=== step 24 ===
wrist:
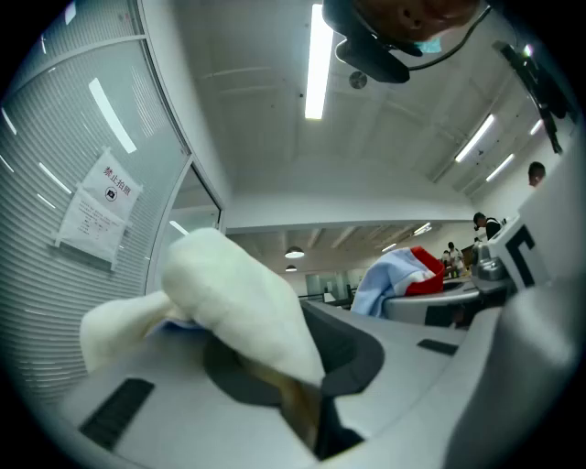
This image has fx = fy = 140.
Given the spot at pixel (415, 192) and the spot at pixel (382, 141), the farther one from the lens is the spot at pixel (415, 192).
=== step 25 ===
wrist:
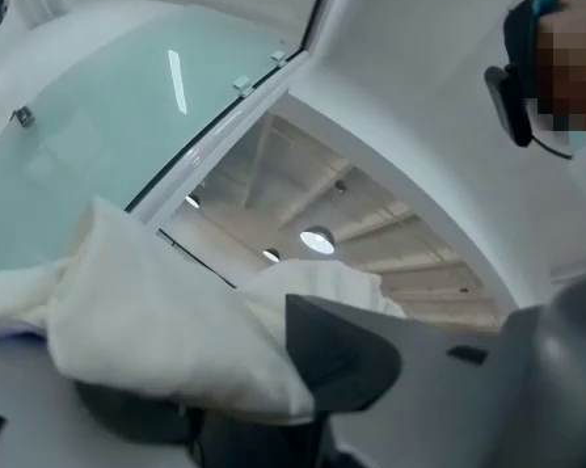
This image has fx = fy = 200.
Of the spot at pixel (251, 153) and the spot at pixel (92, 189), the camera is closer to the spot at pixel (92, 189).
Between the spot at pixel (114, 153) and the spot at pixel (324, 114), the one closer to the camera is the spot at pixel (114, 153).
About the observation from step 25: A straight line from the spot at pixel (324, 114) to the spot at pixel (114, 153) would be 1.08 meters long.
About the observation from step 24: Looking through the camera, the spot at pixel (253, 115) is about 1.71 meters away.
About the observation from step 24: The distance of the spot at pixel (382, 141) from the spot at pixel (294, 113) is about 1.83 meters.
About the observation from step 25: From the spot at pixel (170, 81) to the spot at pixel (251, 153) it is 3.33 meters.
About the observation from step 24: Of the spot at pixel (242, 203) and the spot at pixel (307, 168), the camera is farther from the spot at pixel (307, 168).
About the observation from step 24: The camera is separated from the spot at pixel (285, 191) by 2.34 meters.
